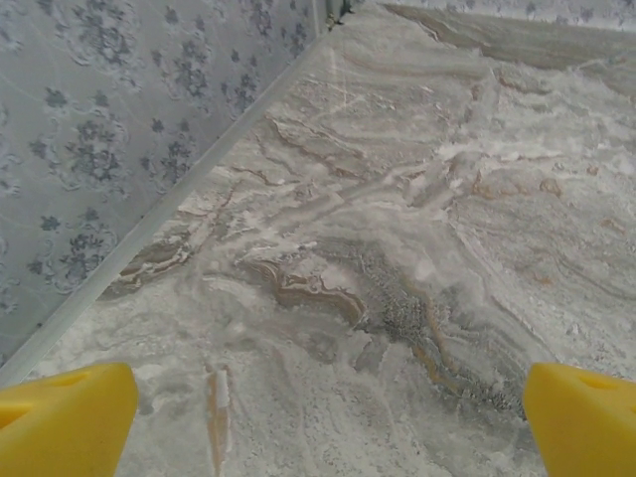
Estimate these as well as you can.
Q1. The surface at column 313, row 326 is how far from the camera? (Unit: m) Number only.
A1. 0.222

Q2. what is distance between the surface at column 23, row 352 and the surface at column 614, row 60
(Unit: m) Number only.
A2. 0.507

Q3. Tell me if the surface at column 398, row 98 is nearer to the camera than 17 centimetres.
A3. nope

